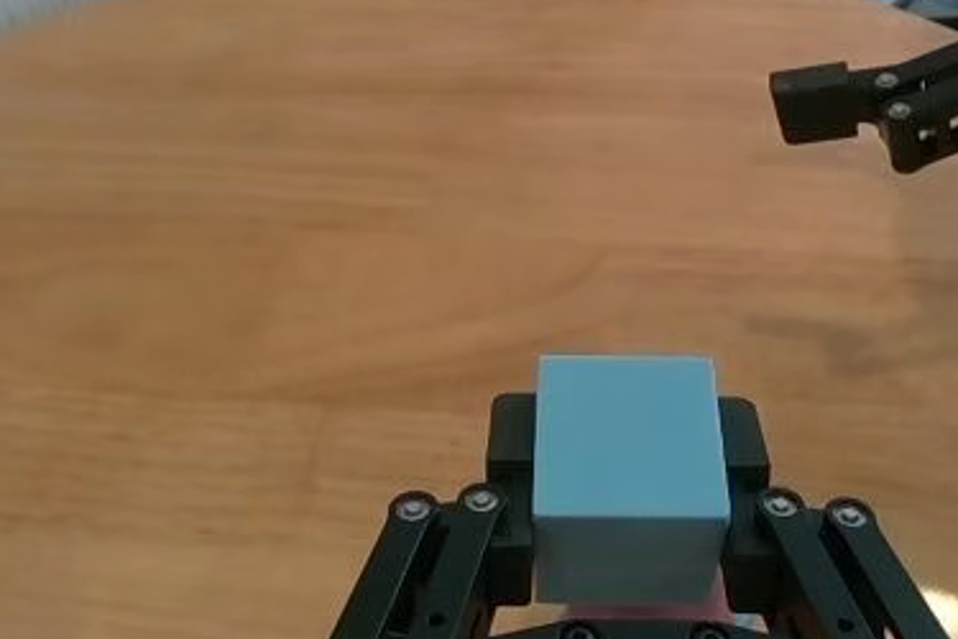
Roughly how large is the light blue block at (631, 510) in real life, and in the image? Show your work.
Real size ≈ 3.9 cm
Endpoints: (631, 356), (631, 604)
Apparent size = 604 - 356 = 248 px
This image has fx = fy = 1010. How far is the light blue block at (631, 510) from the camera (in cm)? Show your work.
Distance = focal length × real size / apparent size = 1010 × 3.9 / 248 = 15.9 cm
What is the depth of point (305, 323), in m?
0.31
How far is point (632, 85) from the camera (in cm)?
41.5
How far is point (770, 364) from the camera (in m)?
0.30
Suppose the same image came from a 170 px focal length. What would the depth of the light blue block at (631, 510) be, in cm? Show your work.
Distance = focal length × real size / apparent size = 170 × 3.9 / 248 = 2.7 cm
